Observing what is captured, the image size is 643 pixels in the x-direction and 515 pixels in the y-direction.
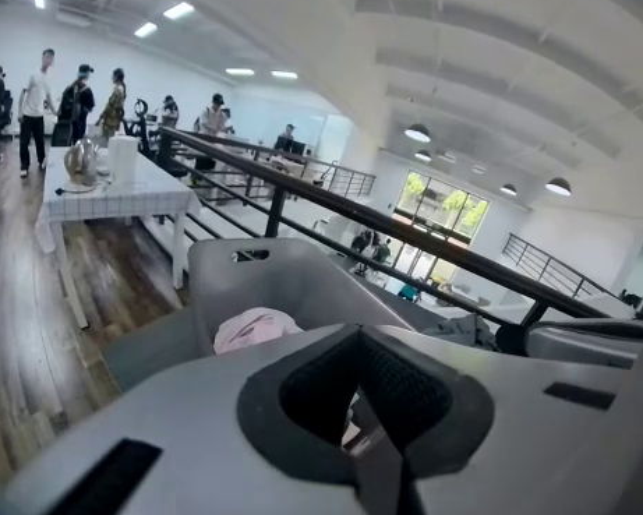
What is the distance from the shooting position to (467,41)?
1693 mm

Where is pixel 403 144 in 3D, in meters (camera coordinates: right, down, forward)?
(2.841, -3.964, 6.329)

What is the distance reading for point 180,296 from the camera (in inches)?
56.43

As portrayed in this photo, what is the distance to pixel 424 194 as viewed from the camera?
6.78m

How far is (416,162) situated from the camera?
255.78 inches

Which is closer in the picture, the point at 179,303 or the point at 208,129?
the point at 179,303

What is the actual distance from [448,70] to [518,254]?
20.012 ft

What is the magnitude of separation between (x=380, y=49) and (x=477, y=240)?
683.8 cm

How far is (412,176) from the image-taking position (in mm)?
6769

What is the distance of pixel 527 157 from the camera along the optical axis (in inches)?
144.36

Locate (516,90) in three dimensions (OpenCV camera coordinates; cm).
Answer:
(356.9, -303.0, 209.9)

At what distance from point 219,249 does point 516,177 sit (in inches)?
317.93

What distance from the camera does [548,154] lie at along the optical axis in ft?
9.76

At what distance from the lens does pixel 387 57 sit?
309.6cm

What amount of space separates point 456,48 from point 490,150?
155.04 inches

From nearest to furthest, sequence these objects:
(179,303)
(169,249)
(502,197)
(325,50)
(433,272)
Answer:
(179,303) → (169,249) → (325,50) → (502,197) → (433,272)

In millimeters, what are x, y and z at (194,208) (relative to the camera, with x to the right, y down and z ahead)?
(-817, -285, 1252)

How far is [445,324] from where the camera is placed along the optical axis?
1.952 feet

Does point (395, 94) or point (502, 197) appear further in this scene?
point (502, 197)

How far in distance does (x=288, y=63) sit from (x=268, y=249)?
9.571ft

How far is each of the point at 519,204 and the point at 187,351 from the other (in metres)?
8.38

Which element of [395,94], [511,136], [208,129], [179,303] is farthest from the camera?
[395,94]

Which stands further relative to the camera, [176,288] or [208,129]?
[208,129]
